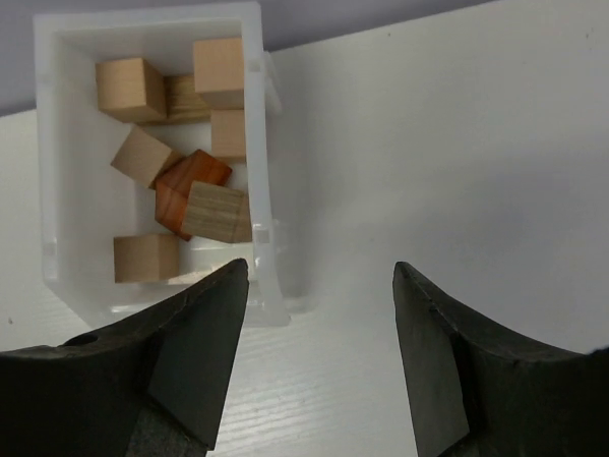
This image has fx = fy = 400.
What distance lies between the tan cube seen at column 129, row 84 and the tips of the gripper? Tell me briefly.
Estimated at 7.0 inches.
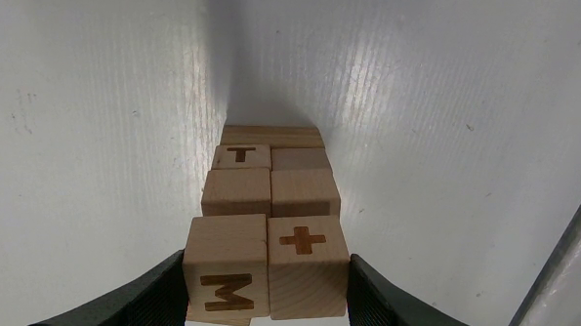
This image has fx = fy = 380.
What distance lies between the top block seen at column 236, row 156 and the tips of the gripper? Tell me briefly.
Estimated at 2.7 inches.
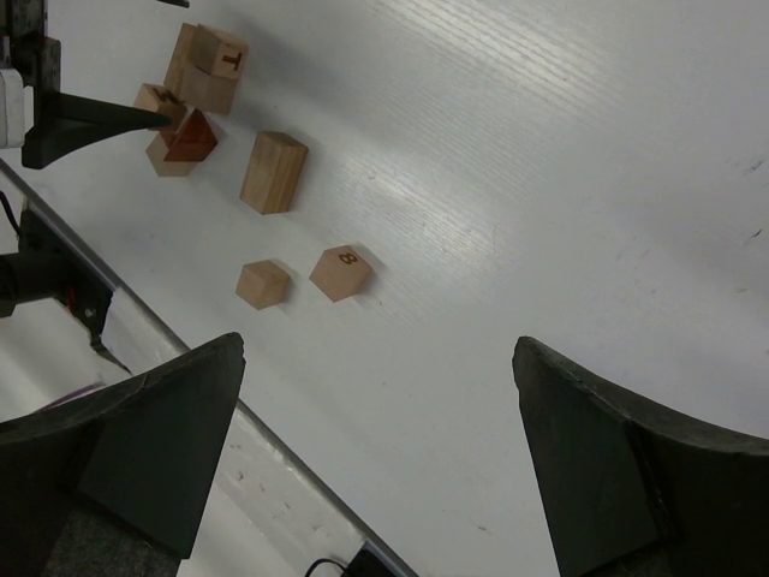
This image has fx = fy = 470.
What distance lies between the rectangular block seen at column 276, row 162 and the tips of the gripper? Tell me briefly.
Estimated at 10.0 inches.
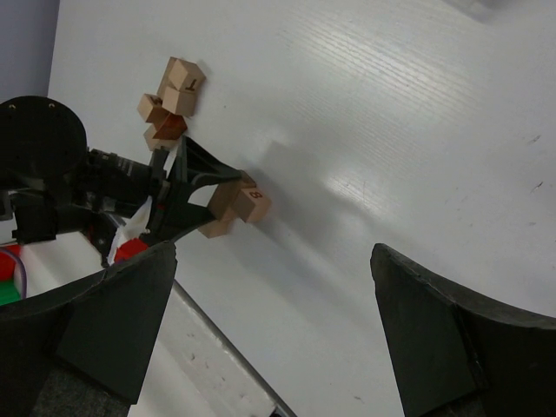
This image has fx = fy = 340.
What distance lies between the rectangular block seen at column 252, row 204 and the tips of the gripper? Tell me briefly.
Estimated at 9.6 inches.
